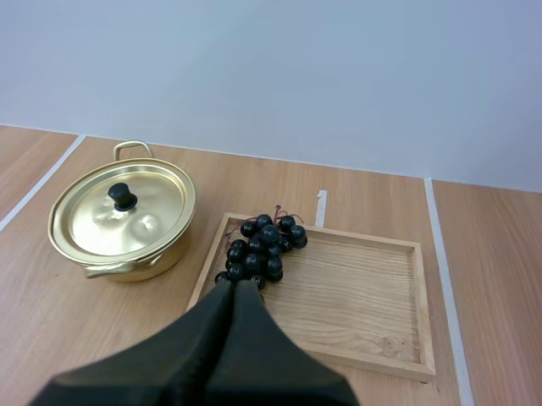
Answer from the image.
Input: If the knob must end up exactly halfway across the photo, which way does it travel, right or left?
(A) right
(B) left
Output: (A) right
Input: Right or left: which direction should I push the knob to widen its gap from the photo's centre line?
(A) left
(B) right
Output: (A) left
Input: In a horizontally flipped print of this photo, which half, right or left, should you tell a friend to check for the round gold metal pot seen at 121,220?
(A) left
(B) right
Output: (B) right
